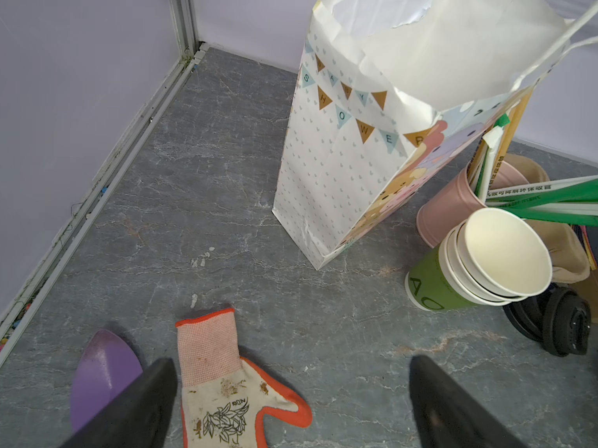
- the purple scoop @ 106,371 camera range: 274 mm
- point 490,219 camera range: 290 mm
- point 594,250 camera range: 429 mm
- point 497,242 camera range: 298 mm
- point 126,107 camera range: 453 mm
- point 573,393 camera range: 371 mm
